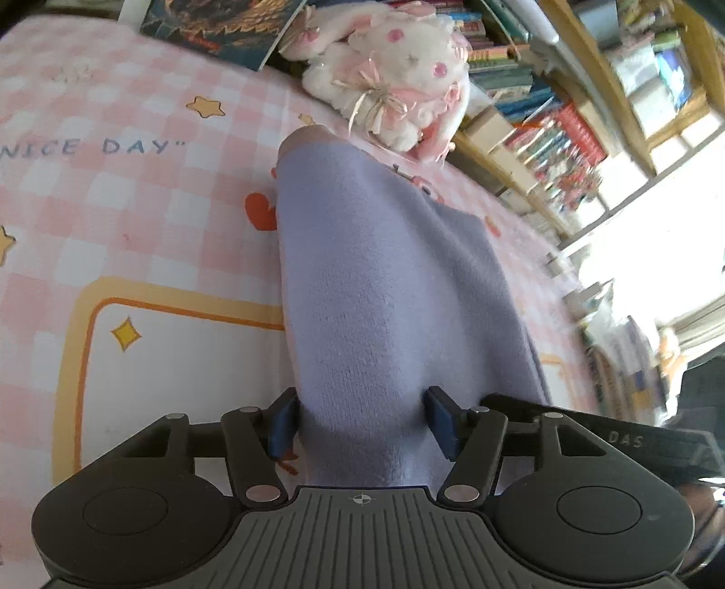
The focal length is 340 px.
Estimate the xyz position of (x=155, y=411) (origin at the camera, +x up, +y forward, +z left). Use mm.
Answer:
(-42, 122, 90)

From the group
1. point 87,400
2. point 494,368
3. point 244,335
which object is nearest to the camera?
point 87,400

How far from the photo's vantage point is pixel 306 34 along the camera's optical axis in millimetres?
274

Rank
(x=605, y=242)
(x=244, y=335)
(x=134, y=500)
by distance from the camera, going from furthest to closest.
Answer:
(x=605, y=242) > (x=244, y=335) > (x=134, y=500)

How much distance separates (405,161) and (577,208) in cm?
52.9

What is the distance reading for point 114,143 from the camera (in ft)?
0.518

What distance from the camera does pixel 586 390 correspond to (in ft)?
1.424

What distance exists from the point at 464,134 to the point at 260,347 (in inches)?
20.03

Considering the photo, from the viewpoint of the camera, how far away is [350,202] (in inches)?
6.74

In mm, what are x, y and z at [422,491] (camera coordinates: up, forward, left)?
(-36, 61, -12)

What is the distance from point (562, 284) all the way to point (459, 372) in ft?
1.750

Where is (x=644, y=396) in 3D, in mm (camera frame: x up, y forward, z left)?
(-128, 378, -431)

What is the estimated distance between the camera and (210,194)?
0.190 meters

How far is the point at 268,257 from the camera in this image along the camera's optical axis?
0.197m

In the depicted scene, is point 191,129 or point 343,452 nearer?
point 343,452

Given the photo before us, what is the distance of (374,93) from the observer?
31.4 centimetres

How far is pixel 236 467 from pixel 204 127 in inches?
9.79

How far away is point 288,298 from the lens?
0.147 m

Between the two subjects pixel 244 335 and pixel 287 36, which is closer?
pixel 244 335

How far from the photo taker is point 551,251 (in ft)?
2.093

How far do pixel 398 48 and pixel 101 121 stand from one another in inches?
11.30

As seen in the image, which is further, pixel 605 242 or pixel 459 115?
pixel 605 242
